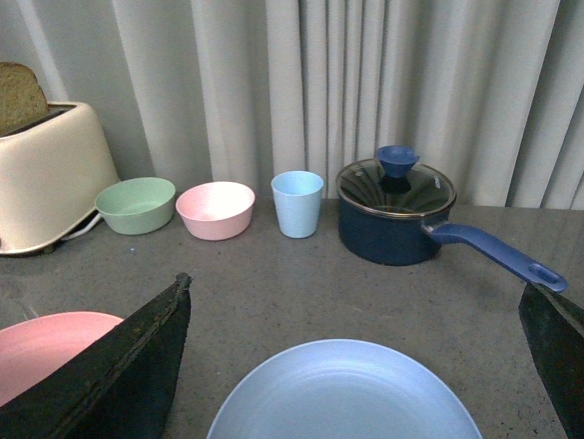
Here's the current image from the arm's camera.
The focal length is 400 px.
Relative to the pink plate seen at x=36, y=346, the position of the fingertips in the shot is higher.
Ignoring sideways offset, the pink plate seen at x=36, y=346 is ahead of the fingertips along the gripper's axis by 19.5 centimetres.
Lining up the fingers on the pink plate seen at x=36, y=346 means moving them 29.5 centimetres to the left and 25.4 centimetres down.
